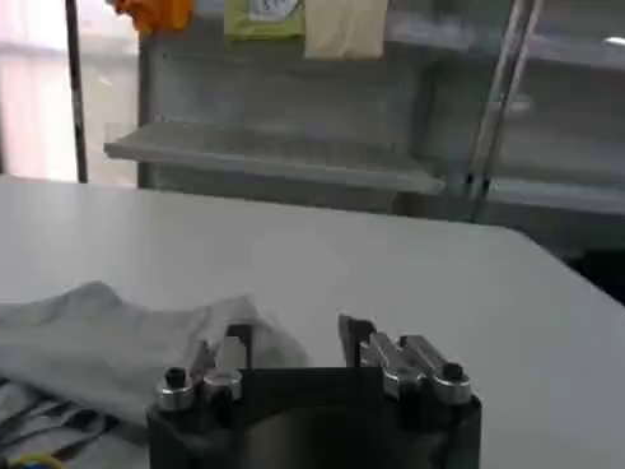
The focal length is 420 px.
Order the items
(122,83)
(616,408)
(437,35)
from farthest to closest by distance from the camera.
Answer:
(122,83) > (437,35) > (616,408)

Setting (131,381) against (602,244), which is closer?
(131,381)

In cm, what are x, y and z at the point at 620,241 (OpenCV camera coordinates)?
(112.3, 2.6, 158.7)

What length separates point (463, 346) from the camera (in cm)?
33.1

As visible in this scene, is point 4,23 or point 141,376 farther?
point 4,23

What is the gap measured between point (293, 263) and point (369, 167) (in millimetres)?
791

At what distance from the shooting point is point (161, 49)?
1318mm

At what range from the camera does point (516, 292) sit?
0.435 m

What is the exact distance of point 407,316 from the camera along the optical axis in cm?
36.1

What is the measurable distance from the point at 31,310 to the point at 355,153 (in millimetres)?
1107

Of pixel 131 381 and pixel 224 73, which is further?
pixel 224 73

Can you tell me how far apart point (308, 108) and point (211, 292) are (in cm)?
116.2

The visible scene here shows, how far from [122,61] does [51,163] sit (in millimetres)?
539

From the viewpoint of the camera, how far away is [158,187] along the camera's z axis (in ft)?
4.779

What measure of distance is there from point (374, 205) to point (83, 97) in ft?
3.169

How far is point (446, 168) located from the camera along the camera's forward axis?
127.9 cm

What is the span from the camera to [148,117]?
54.85 inches

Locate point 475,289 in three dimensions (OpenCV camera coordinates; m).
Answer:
(0.162, 0.055, 0.428)

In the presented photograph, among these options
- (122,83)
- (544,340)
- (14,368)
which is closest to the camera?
(14,368)

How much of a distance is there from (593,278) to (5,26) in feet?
7.354

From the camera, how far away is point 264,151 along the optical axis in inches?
46.79

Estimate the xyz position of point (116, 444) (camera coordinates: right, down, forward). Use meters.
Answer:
(-0.098, 0.105, 0.203)

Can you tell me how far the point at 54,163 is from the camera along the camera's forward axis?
1666 millimetres
